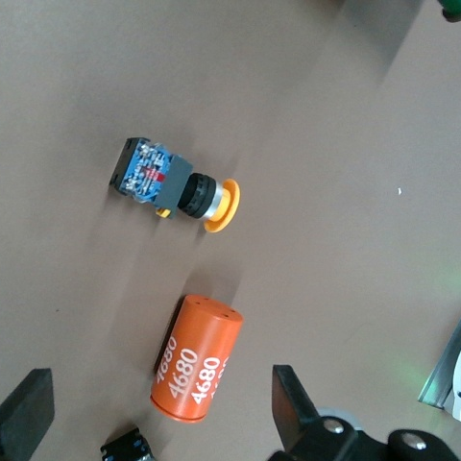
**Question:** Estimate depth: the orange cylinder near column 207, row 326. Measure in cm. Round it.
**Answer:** 25 centimetres from the camera.

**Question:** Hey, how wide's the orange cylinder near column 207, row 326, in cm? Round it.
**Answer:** About 4 centimetres across.

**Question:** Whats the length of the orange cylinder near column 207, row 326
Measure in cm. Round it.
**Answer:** Best guess, 9 centimetres.

